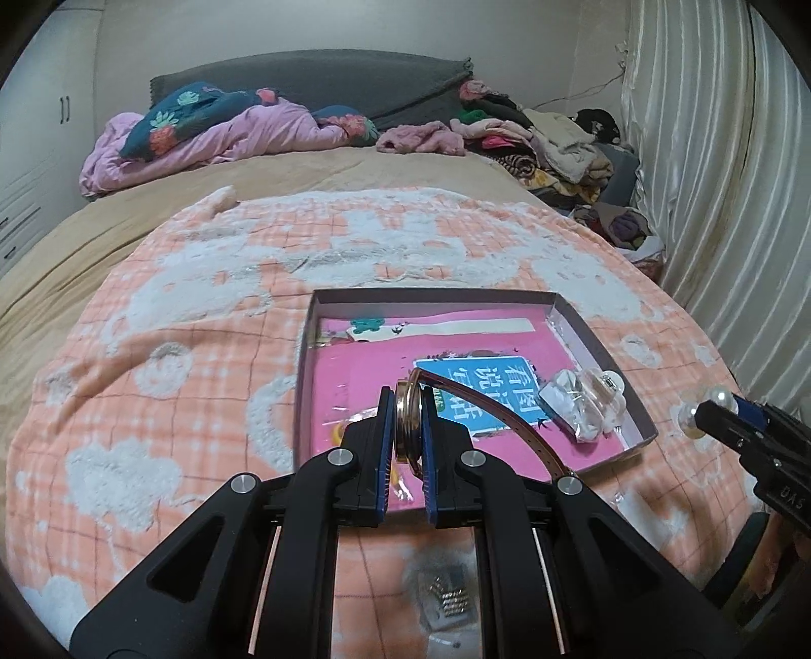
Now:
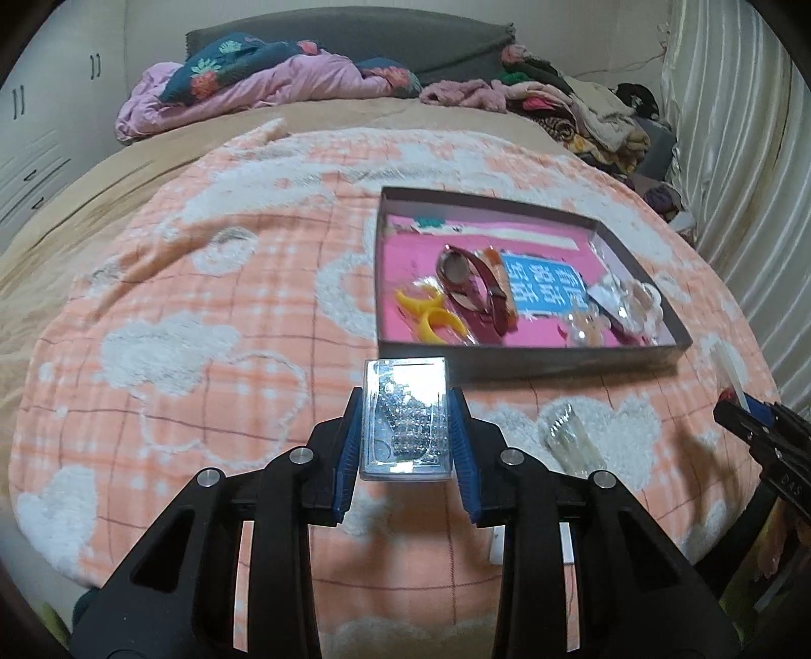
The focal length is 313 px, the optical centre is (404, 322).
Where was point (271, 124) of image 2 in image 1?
[219, 194]
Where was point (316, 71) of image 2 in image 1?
[271, 123]
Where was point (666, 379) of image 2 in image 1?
[629, 471]
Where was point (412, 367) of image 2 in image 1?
hidden
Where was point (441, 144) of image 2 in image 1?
[392, 208]
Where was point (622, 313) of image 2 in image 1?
[576, 420]
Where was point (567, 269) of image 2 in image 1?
[519, 364]
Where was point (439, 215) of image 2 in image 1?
[378, 313]
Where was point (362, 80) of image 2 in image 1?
[318, 131]
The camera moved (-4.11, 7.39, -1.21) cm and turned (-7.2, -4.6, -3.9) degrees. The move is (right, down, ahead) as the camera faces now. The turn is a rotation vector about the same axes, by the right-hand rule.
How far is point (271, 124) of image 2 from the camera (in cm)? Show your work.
Match in image 1: (219, 194)
Lens distortion: too large to triangulate
Estimated depth ≈ 57.4 cm
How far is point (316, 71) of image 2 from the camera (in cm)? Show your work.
Match in image 1: (271, 123)
Lens distortion: too large to triangulate
Estimated depth ≈ 99.5 cm
